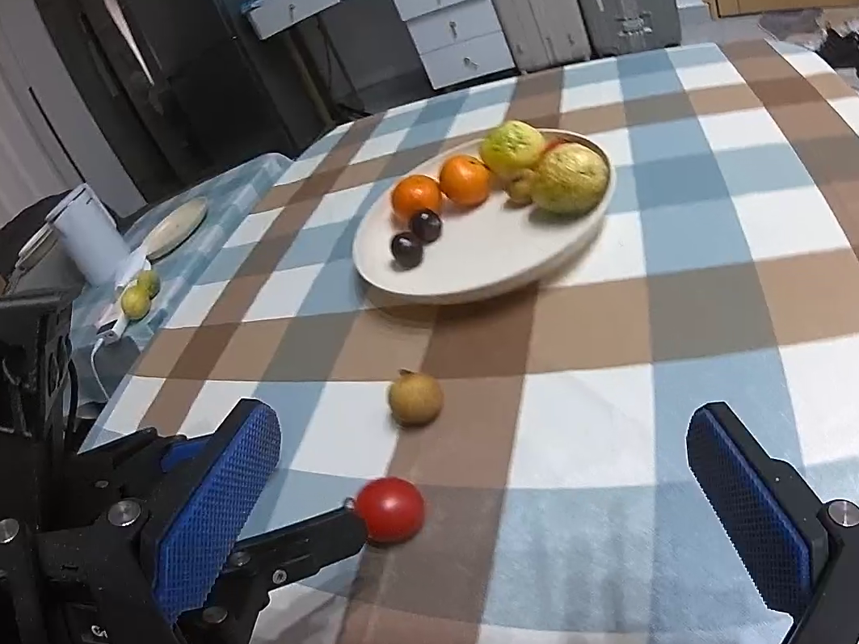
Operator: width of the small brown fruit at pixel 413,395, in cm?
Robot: 2.8 centimeters
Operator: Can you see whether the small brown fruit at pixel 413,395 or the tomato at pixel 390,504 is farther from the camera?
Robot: the small brown fruit
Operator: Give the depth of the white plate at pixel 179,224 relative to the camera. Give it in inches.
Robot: 36.5 inches
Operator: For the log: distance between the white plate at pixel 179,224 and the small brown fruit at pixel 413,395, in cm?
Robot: 93.7 centimeters
